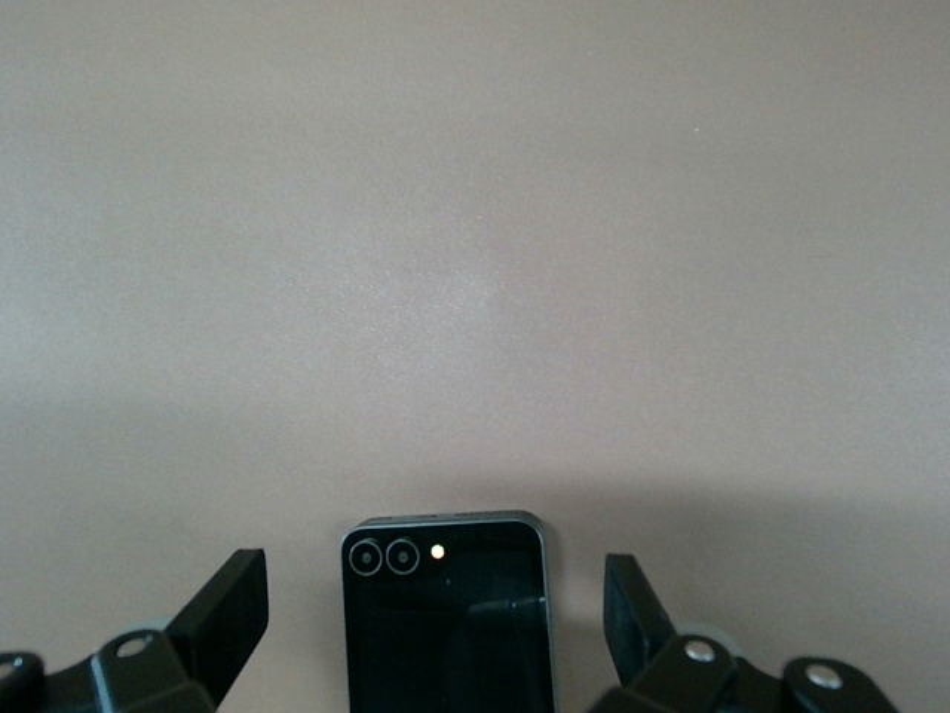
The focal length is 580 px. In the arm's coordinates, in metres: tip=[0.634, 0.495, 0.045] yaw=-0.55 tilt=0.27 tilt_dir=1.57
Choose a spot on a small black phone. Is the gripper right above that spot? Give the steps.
Small black phone: pixel (447, 608)
Spot straight below the gripper: (462, 541)
Error right in the picture ≈ -0.006 m
Error up in the picture ≈ -0.023 m
Picture right, in the arm's axes = (cos(yaw), sin(yaw)) = (cos(-0.55), sin(-0.55)) = (0.853, -0.523)
Picture up, in the arm's axes = (-sin(yaw), cos(yaw)) = (0.523, 0.853)
Move = error right × picture right + error up × picture up = -0.006 × (0.853, -0.523) + (-0.023) × (0.523, 0.853) = (-0.017, -0.016) m
New position = tip + move = (0.634, 0.495) + (-0.017, -0.016) = (0.617, 0.479) m
Length of the move = √((-0.017)² + (-0.016)²) = 0.023 m
Lined up (within 0.02 m)? 0.023 ≥ 0.02, so no
